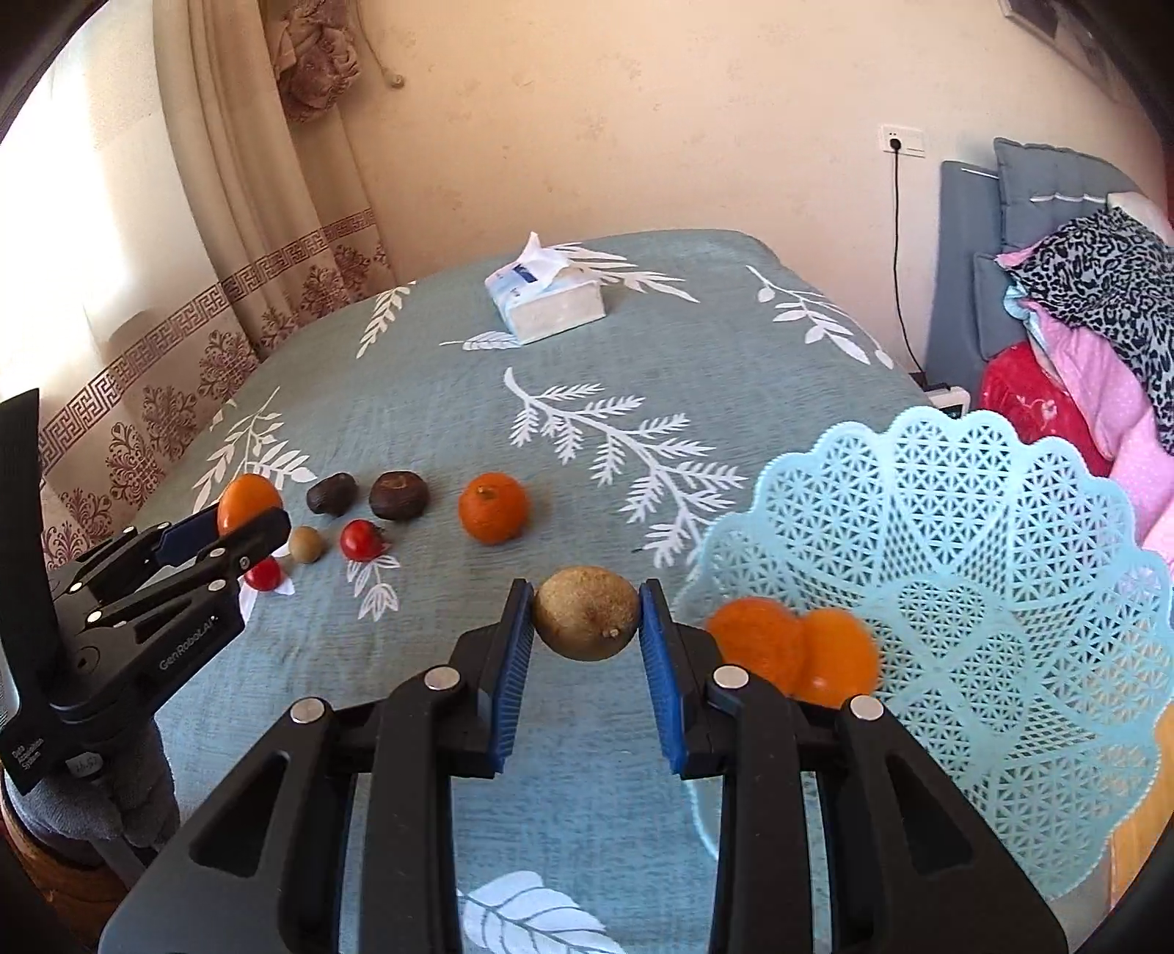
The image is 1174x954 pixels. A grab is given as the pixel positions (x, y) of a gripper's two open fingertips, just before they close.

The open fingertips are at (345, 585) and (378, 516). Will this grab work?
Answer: No

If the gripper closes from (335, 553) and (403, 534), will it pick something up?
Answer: Yes

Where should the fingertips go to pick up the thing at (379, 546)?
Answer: [[336, 555], [398, 542]]

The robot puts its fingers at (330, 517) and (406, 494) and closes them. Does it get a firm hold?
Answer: No

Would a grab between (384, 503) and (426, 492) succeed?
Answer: No

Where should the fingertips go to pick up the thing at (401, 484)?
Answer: [[395, 547], [421, 466]]

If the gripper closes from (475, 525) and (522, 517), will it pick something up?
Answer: No

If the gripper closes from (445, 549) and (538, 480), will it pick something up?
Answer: Yes

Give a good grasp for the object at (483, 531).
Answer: [[453, 528], [547, 514]]

